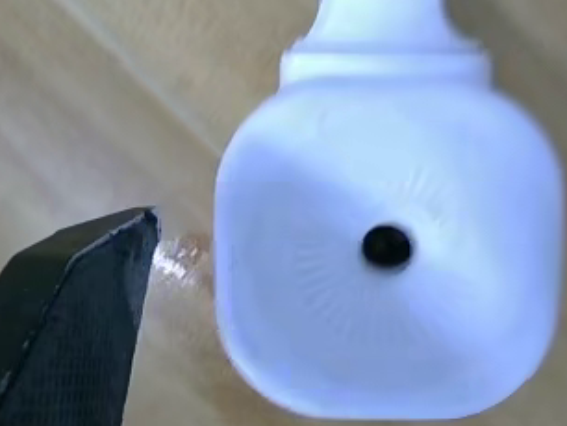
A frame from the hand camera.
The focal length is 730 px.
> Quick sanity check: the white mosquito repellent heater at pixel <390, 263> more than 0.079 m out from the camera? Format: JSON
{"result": true}
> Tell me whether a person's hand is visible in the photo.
No, there is no person's hand in view.
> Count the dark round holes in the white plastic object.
One hole.
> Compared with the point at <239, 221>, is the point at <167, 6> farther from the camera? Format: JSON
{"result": true}
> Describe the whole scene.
A white plastic object with a rounded square body, a dark round hole in the middle and a narrower neck at the top fills much of the right side. A dark, pointed gripper finger reaches in from the lower left. Behind them is a light brown surface that looks like wood, with a bright glint of reflected light.
